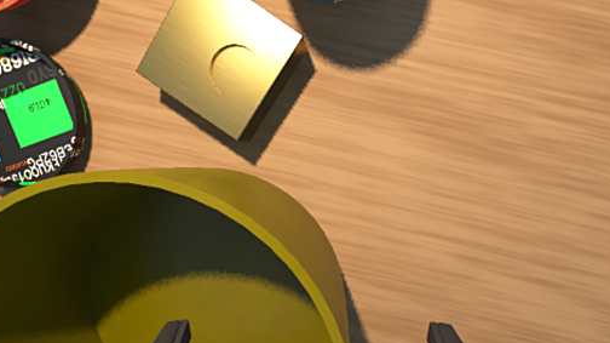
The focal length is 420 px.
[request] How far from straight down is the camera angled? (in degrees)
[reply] Approximately 6°
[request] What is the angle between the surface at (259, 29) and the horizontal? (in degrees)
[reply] Approximately 0°
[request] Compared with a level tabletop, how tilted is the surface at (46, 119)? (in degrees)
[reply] Approximately 0°
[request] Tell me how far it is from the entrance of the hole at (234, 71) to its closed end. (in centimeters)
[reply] Approximately 0.3 cm
